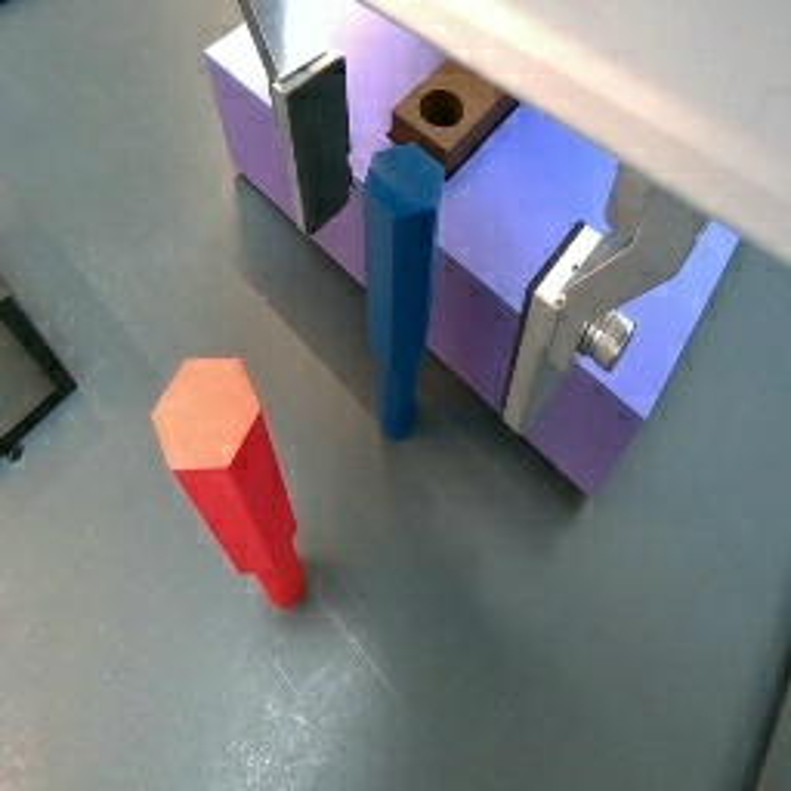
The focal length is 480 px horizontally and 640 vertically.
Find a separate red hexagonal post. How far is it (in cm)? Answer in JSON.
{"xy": [211, 424], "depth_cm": 9.8}
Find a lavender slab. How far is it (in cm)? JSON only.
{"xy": [508, 211], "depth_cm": 18.8}
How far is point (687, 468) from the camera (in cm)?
20.5
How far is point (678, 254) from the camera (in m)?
0.086
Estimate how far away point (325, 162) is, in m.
0.165
